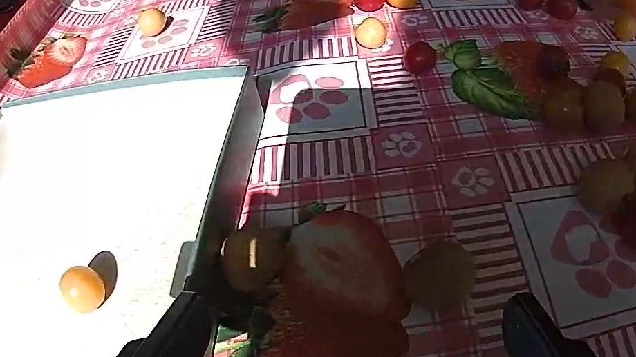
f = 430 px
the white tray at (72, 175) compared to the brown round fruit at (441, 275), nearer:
the brown round fruit
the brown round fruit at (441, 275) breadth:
2.7 cm
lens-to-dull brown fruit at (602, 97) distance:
19.3 cm
